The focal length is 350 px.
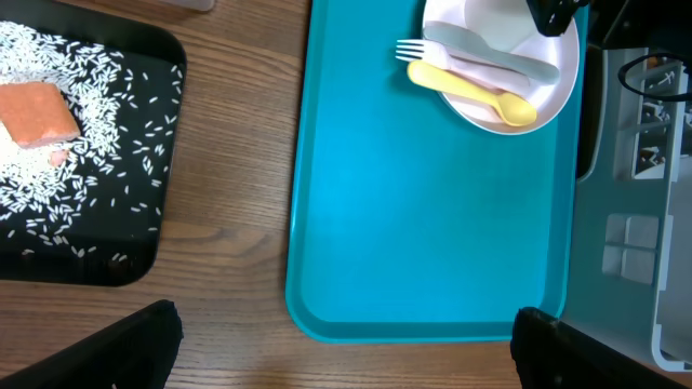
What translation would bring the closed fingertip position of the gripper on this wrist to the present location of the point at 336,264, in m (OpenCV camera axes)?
(-0.009, 0.030, 0.229)

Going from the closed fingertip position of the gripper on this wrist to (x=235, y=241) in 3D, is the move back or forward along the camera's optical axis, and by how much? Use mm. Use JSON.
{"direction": "forward", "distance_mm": 207}

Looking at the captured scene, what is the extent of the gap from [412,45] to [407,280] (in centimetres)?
22.0

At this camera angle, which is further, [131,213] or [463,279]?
[463,279]

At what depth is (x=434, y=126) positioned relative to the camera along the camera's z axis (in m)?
0.350

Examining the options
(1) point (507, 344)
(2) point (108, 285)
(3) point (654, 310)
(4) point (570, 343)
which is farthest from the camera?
(1) point (507, 344)

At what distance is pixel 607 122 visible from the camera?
364 mm

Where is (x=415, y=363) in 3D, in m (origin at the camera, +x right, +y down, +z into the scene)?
(0.068, 0.168, 0.349)

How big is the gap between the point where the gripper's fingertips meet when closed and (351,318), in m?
0.246

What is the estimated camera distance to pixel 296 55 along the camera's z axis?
31.6 centimetres

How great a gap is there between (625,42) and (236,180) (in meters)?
0.298

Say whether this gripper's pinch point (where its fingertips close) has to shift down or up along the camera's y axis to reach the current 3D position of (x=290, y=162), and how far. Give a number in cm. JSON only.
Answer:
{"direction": "up", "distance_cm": 6.3}

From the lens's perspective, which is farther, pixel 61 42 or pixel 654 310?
pixel 654 310

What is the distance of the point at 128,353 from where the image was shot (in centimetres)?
7.4

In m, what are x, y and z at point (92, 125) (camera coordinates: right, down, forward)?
(-0.197, -0.054, 0.270)

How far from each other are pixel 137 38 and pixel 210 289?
20.5 cm

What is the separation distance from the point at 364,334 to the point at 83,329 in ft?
0.748

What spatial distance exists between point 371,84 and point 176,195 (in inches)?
7.83

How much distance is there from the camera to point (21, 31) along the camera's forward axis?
0.258 metres

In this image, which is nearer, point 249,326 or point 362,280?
point 249,326

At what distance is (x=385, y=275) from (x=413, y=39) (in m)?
0.221

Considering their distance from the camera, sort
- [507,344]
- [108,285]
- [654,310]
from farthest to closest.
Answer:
1. [507,344]
2. [654,310]
3. [108,285]

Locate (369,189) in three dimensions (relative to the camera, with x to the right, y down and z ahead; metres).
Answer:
(0.021, -0.005, 0.332)

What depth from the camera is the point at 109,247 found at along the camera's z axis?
0.273m

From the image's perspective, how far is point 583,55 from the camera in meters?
0.385

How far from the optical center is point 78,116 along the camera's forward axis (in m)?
0.267

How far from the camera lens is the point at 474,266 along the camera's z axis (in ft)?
1.192
